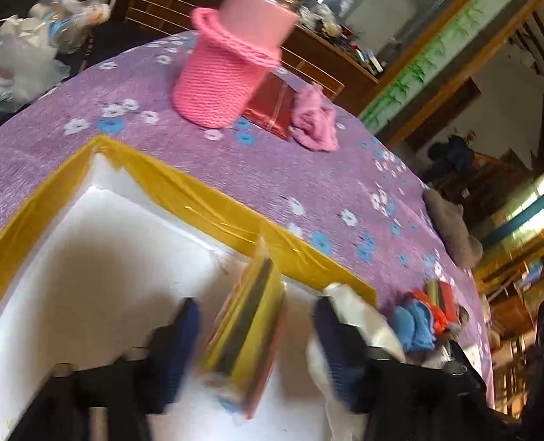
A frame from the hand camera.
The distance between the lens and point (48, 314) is 3.9 in.
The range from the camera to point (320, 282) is 8.2 in.
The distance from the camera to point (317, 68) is 36.1 in.
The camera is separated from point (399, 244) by 14.3 in.
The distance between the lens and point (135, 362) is 2.6 in.
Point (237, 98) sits 9.4 in from the camera.
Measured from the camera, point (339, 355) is 3.4 in away.
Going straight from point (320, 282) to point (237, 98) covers 7.3 in.
